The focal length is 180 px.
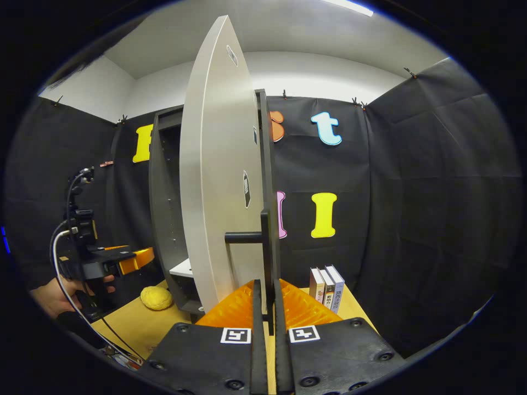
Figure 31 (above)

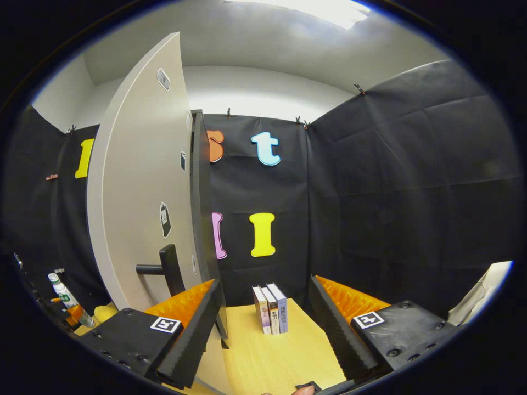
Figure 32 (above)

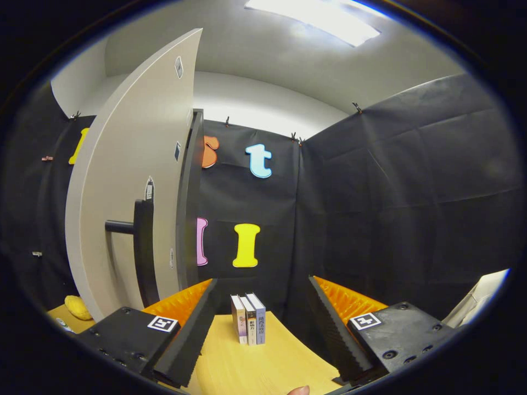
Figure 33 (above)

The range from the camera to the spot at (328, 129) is 39 inches.
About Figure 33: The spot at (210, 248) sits 36 inches from the camera.
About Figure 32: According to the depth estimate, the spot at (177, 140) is 11 inches from the camera.
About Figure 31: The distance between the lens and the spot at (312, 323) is 3 inches.
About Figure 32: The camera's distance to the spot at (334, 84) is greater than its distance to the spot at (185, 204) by 43 inches.
